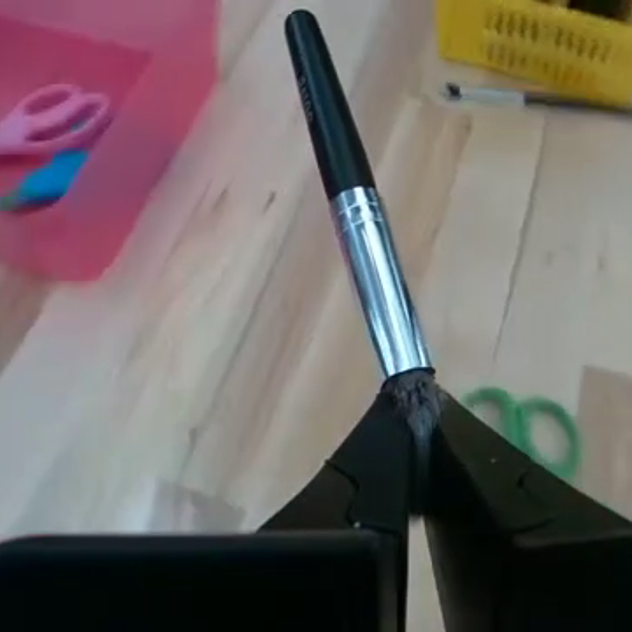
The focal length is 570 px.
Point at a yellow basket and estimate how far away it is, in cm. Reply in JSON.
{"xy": [590, 55], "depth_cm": 33.2}
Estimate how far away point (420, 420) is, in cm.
9.2
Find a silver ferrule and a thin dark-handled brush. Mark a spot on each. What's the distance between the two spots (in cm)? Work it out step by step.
Silver ferrule: pixel (359, 213), depth ≈ 12.3 cm
Thin dark-handled brush: pixel (409, 387), depth ≈ 10.2 cm
Difference in the image plane ≈ 3.6 cm
Depth difference = 12.3 − 10.2 = 2.1 cm
Total distance = √(difference in the image plane² + depth difference²) = √(3.6² + 2.1²) = 4.2 cm
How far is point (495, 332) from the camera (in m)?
0.289
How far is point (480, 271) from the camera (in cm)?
30.5
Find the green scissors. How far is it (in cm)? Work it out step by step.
Position in the image: (515, 409)
Edge pixels: (485, 388), (580, 456)
Apparent size = √((580 − 485)² + (456 − 388)²) = 117 px
Actual size ≈ 5.3 cm
Depth = focal length × actual size ÷ apparent size = 570 × 5.3 ÷ 117 = 25.8 cm
